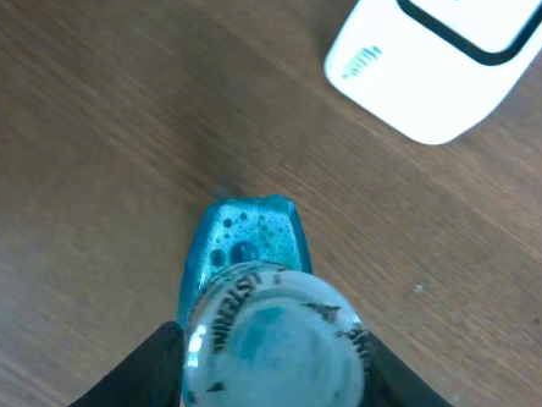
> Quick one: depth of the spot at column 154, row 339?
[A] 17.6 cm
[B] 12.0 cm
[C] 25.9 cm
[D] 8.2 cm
D
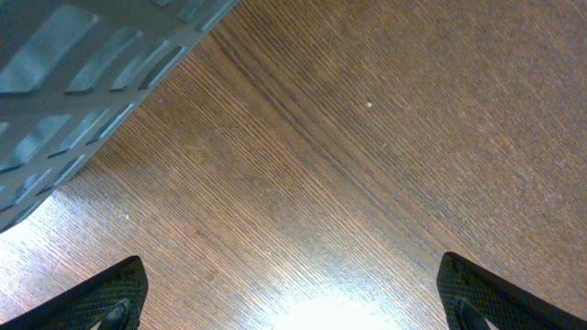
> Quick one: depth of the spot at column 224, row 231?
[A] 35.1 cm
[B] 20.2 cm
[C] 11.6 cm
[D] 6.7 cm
B
